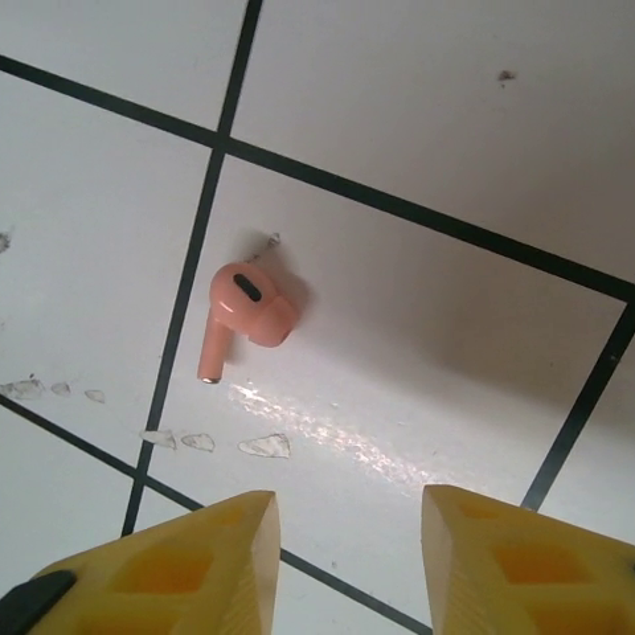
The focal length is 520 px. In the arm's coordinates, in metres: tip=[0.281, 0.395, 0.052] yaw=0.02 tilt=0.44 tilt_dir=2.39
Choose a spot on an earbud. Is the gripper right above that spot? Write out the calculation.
Earbud: pixel (250, 307)
Going straight down, the gripper lands at: (396, 439)
Error right in the picture ≈ -0.028 m
Error up in the picture ≈ 0.034 m
Picture right, in the arm's axes = (cos(yaw), sin(yaw)) = (cos(0.02), sin(0.02)) = (1.000, 0.020)
Picture up, in the arm's axes = (-sin(yaw), cos(yaw)) = (-0.020, 1.000)
Move = error right * picture right + error up * picture up = -0.028 * (1.000, 0.020) + 0.034 * (-0.020, 1.000) = (-0.029, 0.033) m
New position = tip + move = (0.281, 0.395) + (-0.029, 0.033) = (0.252, 0.428) m
Length of the move = sqrt((-0.029)^2 + 0.033^2) = 0.044 m
Lined up (within 0.02 m)? 0.044 >= 0.02, so no
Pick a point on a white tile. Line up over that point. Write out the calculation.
White tile: pixel (91, 191)
Going straight down, the gripper lands at: (396, 439)
Error right in the picture ≈ -0.083 m
Error up in the picture ≈ 0.063 m
Picture right, in the arm's axes = (cos(yaw), sin(yaw)) = (cos(0.02), sin(0.02)) = (1.000, 0.020)
Picture up, in the arm's axes = (-sin(yaw), cos(yaw)) = (-0.020, 1.000)
Move = error right * picture right + error up * picture up = -0.083 * (1.000, 0.020) + 0.063 * (-0.020, 1.000) = (-0.084, 0.061) m
New position = tip + move = (0.281, 0.395) + (-0.084, 0.061) = (0.197, 0.456) m
Length of the move = sqrt((-0.084)^2 + 0.061^2) = 0.104 m
Already lined up (within 0.02 m)? 0.104 >= 0.02, so no
